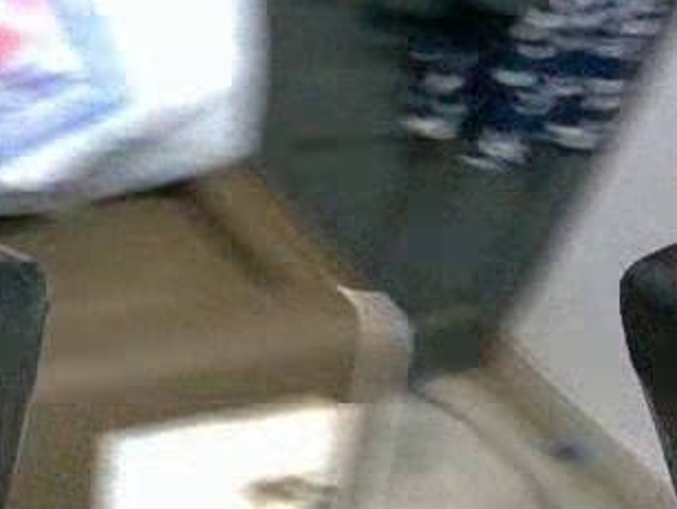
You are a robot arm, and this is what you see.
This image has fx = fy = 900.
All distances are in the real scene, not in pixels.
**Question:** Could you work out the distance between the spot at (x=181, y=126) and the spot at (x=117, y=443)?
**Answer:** 6.0 inches

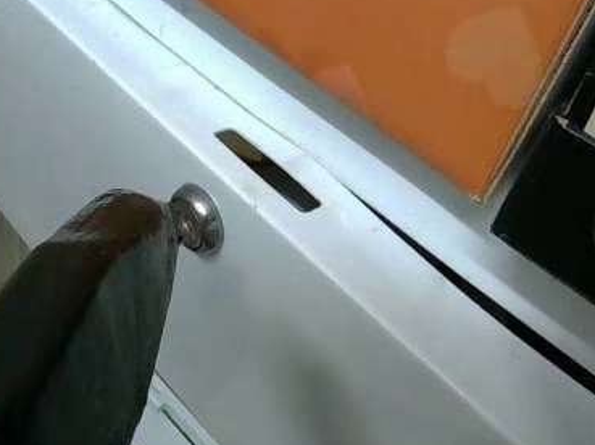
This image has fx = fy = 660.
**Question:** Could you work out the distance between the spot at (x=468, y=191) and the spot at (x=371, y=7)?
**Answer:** 1.6 inches

